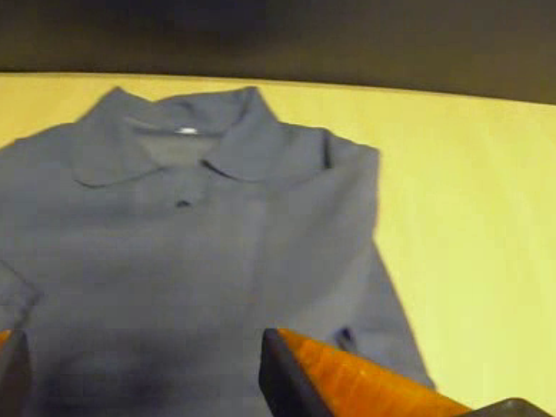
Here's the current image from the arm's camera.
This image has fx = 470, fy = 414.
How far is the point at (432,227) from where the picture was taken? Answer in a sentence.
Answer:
The distance from the camera to the point at (432,227) is 0.441 m.
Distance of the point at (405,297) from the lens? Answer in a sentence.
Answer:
The z-distance from the camera to the point at (405,297) is 0.387 m.
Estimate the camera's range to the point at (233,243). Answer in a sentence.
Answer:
The camera is separated from the point at (233,243) by 0.391 m.
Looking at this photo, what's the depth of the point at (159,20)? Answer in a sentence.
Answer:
From the lens, the point at (159,20) is about 0.443 m away.
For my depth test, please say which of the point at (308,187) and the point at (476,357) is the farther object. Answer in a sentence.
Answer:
Between the point at (308,187) and the point at (476,357), the more distant from the lens is the point at (308,187).
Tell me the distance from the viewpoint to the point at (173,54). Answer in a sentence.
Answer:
In this image, the depth of the point at (173,54) is roughly 0.502 m.
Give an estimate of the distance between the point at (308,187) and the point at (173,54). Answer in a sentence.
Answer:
The real-world distance between the point at (308,187) and the point at (173,54) is approximately 0.242 m.
